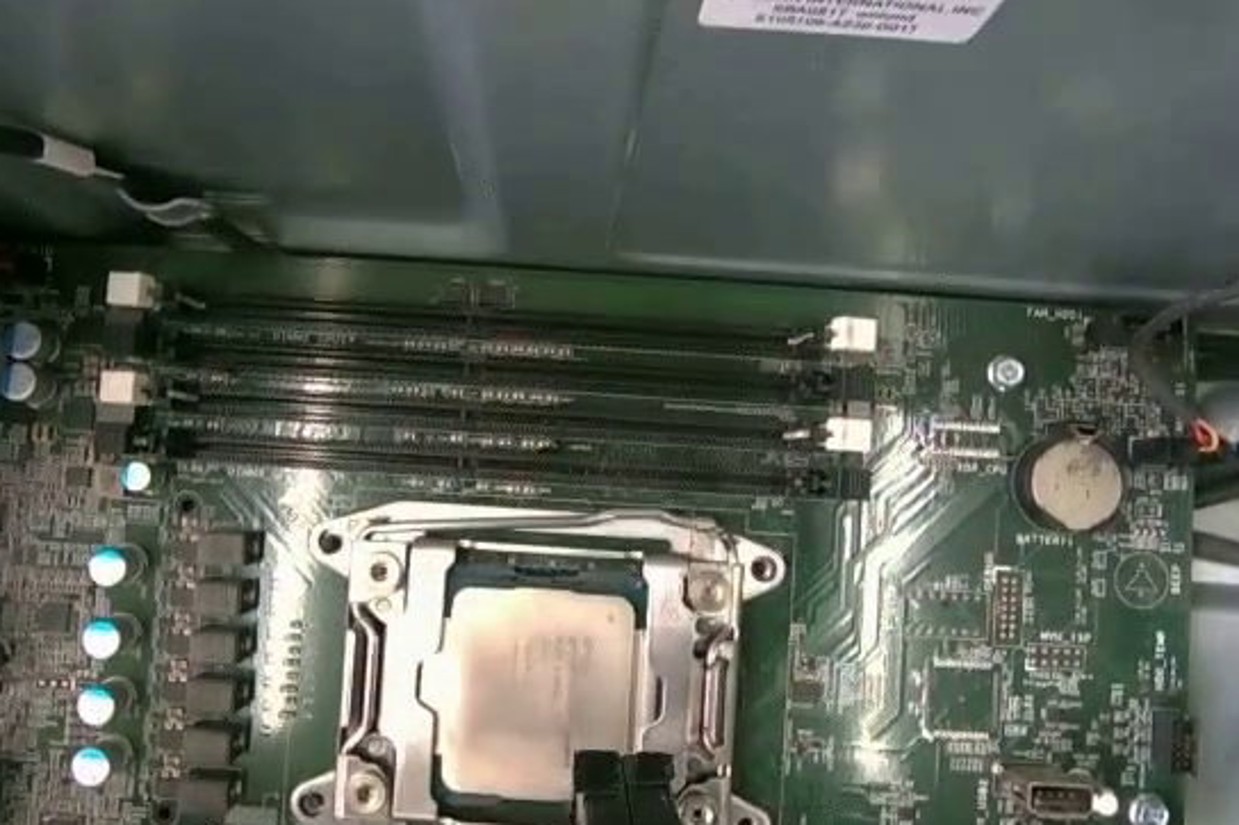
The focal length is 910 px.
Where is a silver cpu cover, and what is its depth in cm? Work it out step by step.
Pixel: (386, 675)
Edges: (344, 678), (733, 698)
Span in the image = √((733 - 344)² + (698 - 678)²) = 390 px
True span ≈ 8.2 cm
Distance from the camera = focal length · true span / span in the image = 910 · 8.2 / 390 = 19.1 cm
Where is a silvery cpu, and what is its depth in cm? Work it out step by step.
Pixel: (536, 675)
Edges: (422, 695), (632, 695)
Span in the image = 632 - 422 = 210 px
True span ≈ 4.4 cm
Distance from the camera = focal length · true span / span in the image = 910 · 4.4 / 210 = 19.1 cm
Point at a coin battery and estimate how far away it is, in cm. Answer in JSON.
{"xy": [1071, 482], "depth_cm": 19.3}
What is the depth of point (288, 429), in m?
0.196
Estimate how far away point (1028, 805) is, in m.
0.187
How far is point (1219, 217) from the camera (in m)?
0.148
